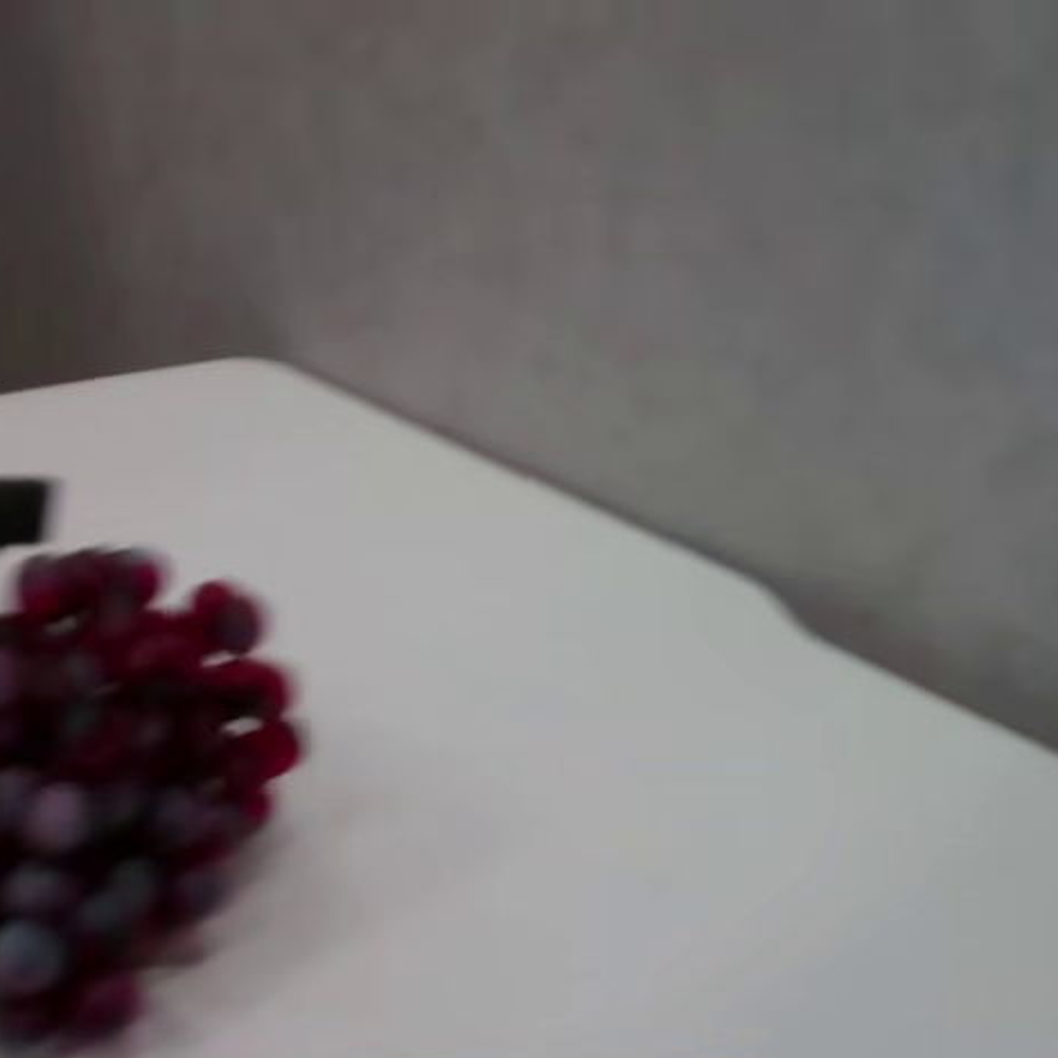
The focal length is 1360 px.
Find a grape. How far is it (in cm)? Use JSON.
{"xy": [93, 779], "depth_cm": 36.6}
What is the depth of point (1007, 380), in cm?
56.2
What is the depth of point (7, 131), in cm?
105.3
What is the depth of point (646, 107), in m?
0.648
